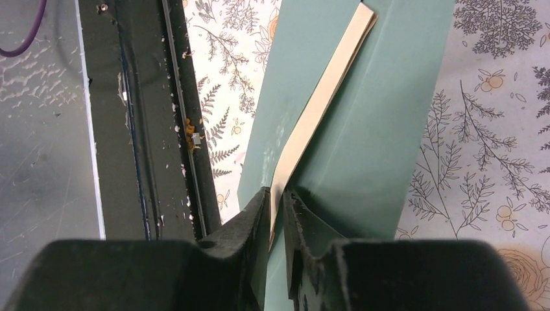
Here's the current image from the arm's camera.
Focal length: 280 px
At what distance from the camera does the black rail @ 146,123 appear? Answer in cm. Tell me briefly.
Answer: I'd say 33.0 centimetres.
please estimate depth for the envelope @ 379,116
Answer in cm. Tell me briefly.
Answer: Estimated at 10.3 centimetres.
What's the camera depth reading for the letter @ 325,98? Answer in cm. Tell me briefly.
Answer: It's roughly 11.4 centimetres from the lens.
